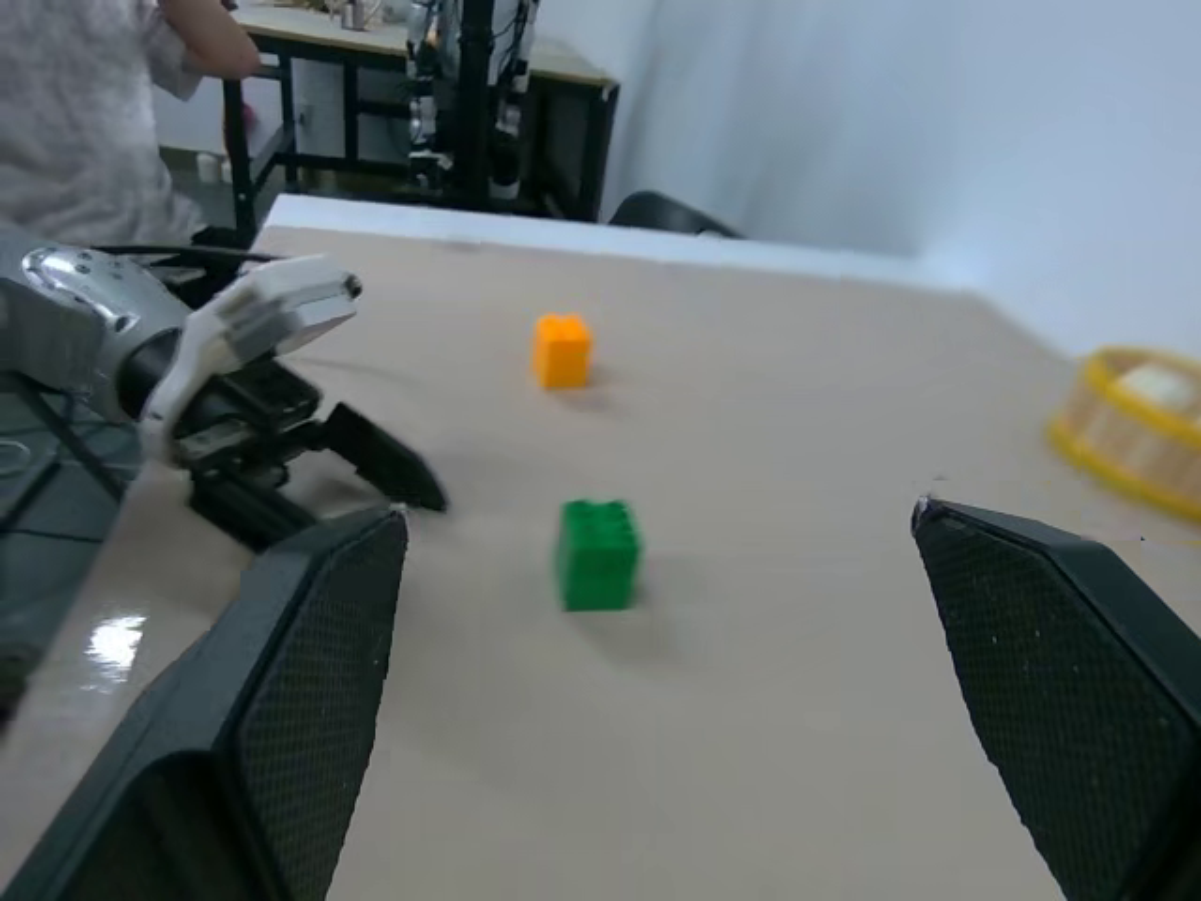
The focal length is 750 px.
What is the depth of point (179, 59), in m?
1.086
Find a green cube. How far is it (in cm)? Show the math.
Pixel: (597, 554)
Edge pixels: (598, 502), (598, 610)
Apparent size = 610 - 502 = 108 px
True size ≈ 4.7 cm
Distance = focal length * true size / apparent size = 750 * 4.7 / 108 = 32.6 cm
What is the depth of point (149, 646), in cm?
27.1
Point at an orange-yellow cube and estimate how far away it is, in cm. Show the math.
Pixel: (563, 350)
Edge pixels: (562, 316), (562, 389)
Apparent size = 389 - 316 = 73 px
True size ≈ 4.7 cm
Distance = focal length * true size / apparent size = 750 * 4.7 / 73 = 48.3 cm
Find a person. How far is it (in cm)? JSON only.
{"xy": [92, 113], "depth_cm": 98.8}
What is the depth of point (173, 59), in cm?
108.2
